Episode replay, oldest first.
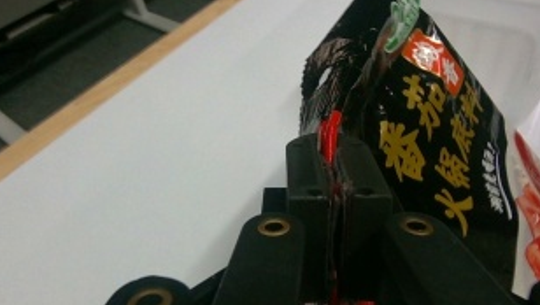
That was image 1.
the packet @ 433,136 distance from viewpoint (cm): 14
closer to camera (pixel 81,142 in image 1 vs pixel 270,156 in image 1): pixel 270,156 in image 1
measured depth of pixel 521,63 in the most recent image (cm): 28
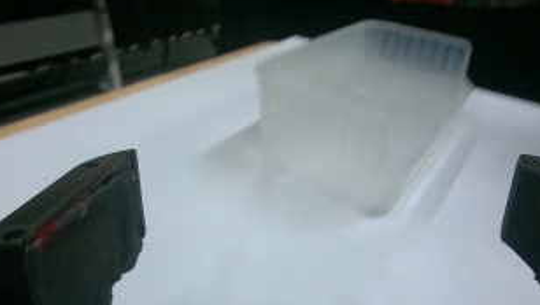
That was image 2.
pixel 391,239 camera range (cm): 28
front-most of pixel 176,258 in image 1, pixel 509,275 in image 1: pixel 509,275 in image 1
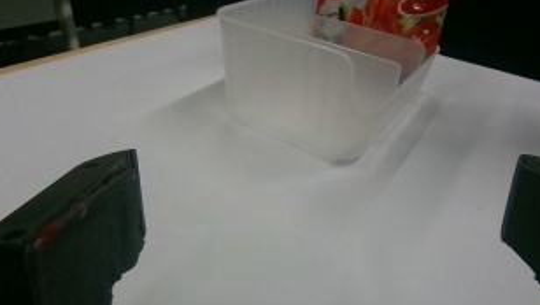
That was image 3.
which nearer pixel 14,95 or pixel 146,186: pixel 146,186
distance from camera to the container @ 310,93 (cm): 28
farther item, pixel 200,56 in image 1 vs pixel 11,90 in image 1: pixel 11,90 in image 1
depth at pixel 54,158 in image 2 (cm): 35
